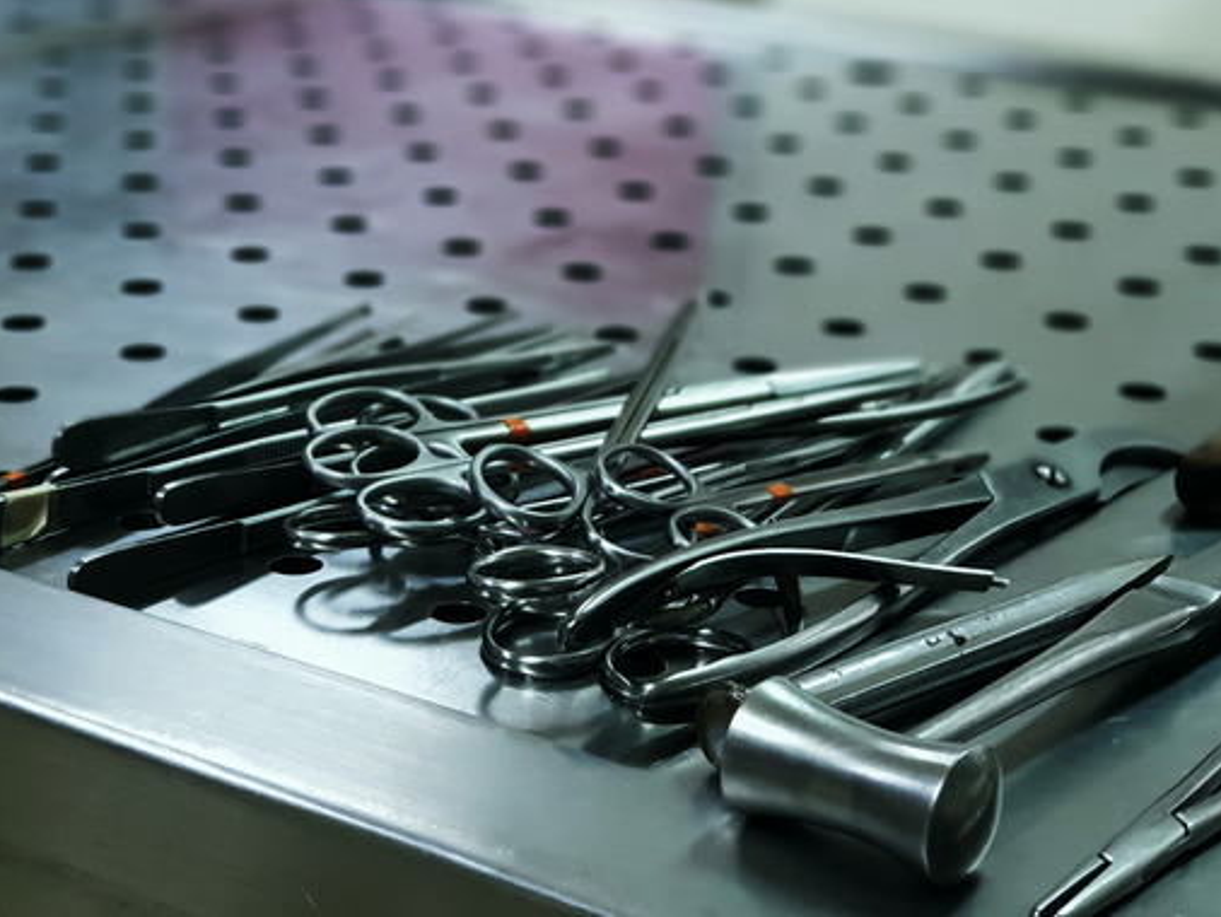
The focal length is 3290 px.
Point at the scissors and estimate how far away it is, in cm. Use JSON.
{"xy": [877, 609], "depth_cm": 90.8}
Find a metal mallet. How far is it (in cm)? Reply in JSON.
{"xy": [942, 754], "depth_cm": 78.2}
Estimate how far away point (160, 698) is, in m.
0.862
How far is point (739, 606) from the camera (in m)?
0.940
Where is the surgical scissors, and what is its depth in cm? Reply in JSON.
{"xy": [565, 440], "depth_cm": 102.5}
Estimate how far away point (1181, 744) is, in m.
0.865
